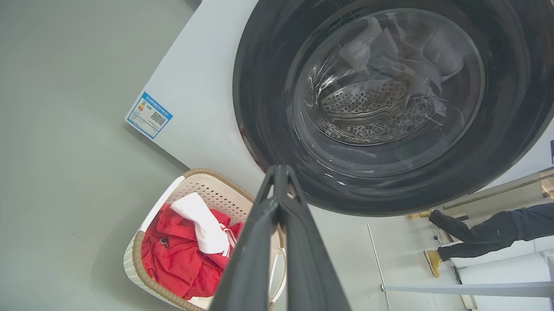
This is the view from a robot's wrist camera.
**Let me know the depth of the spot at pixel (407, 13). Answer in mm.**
265 mm.

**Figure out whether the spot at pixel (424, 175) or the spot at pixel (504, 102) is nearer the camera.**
The spot at pixel (504, 102).

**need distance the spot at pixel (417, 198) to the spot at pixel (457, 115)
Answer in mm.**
185 mm.

